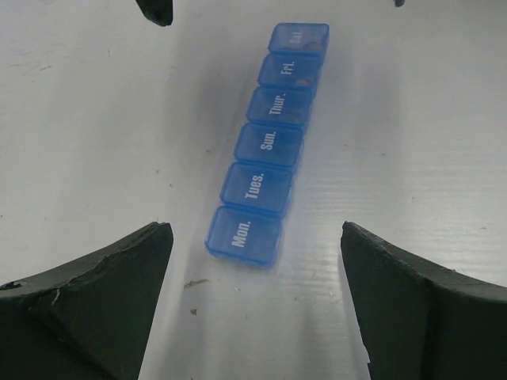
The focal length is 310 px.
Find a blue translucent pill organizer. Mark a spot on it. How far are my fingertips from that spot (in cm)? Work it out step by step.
Where the fingertips would meet: pixel (254, 230), depth ≈ 14.9 cm
Blue translucent pill organizer: pixel (242, 237), depth ≈ 16.9 cm
Ahead = object depth − fingertip depth = 16.9 − 14.9 = 2.0 cm
Right of the fingertips ≈ -0.7 cm
Down from the fingertips ≈ 0.6 cm
Distance = √(ahead² + right² + down²) = √(2.0² + (-0.7)² + 0.6²) = 2.2 cm
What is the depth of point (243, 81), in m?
0.237
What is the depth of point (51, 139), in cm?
25.9
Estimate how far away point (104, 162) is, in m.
0.237
